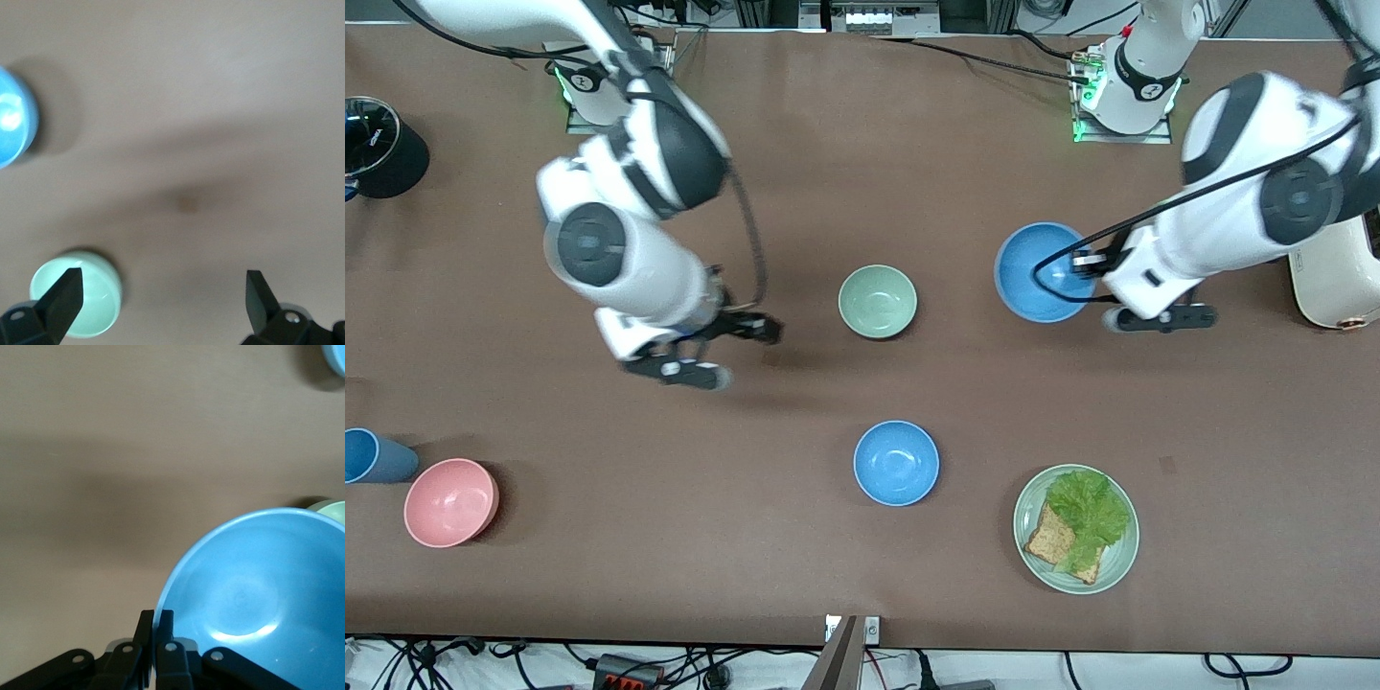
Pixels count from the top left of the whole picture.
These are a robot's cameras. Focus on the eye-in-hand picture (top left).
- What is the green bowl located at (90,306)'s position relative to the fingertips, in the tool frame in centimeters? Round it. Answer in JSON. Count left and down and forward as positive.
- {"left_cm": 13, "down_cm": 17, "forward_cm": 24}
